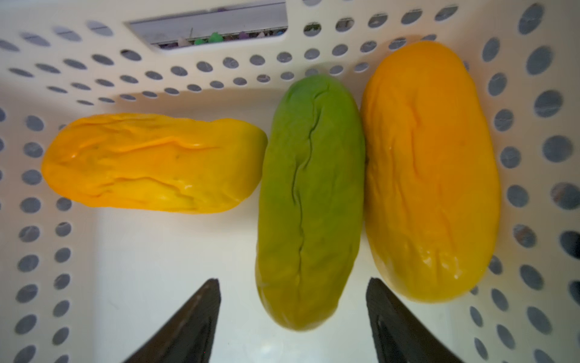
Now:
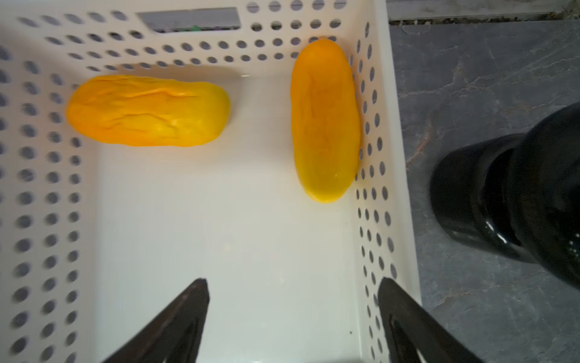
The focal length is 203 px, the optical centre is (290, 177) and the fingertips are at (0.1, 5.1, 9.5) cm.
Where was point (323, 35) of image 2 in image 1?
[417, 33]
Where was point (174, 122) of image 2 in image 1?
[187, 189]
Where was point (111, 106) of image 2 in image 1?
[97, 167]
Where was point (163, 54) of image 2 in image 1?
[172, 79]
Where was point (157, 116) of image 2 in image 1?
[162, 182]
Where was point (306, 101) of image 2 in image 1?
[405, 151]
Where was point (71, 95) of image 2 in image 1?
[48, 147]
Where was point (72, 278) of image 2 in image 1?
out of view
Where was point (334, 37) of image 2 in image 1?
[435, 35]
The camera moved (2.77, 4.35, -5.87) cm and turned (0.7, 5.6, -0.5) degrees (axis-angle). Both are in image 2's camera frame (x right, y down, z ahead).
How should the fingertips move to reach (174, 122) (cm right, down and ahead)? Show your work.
Same point in image 1: (187, 189)
Lens distortion: small
Corrected for the turn = (187, 189) rotated by (-0.7, -5.6, 0.5) degrees = (160, 191)
Shift in y = 191 - 122 = 69 px
Pixels from centre = 191 - 177 = 14 px
Depth = (focal length · move down - pixels from centre · move ahead) / shift = (203 · 4.35 - 14 · (-5.87)) / 69 = (883.05 - (-82.18)) / 69 = 965.23 / 69 = 14.0 cm
Right of the camera ≈ -8.0 cm
Down from the camera ≈ -3.5 cm
Offset = (right, down, depth) - fingertips = (-8.0, -3.5, 14.0) - (0.1, 5.1, 9.5) = (-8.1, -8.6, 4.5) cm
Between the fingers? no
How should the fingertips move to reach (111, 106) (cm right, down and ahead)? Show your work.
Same point in image 1: (97, 167)
Lens distortion: small, but non-square pixels can throw off triangulation
Depth by eye ≈ 15.0 cm
Right of the camera ≈ -13.2 cm
Down from the camera ≈ -4.8 cm
Offset = (right, down, depth) - fingertips = (-13.2, -4.8, 15.0) - (0.1, 5.1, 9.5) = (-13.3, -9.9, 5.5) cm
Between the fingers? no
